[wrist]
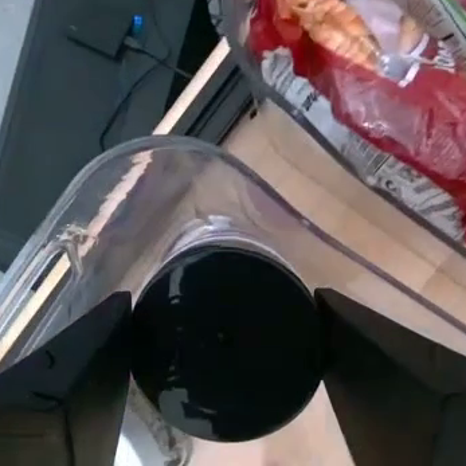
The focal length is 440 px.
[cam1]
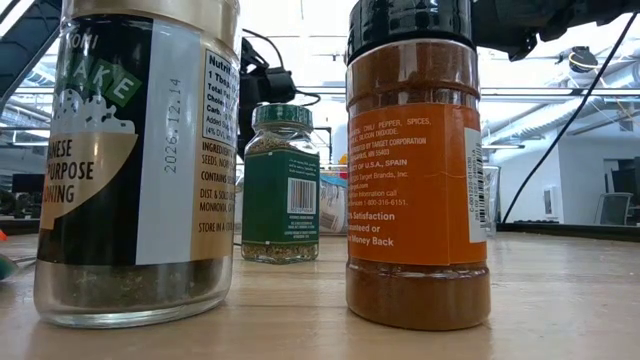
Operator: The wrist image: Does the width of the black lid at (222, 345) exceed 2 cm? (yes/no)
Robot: yes
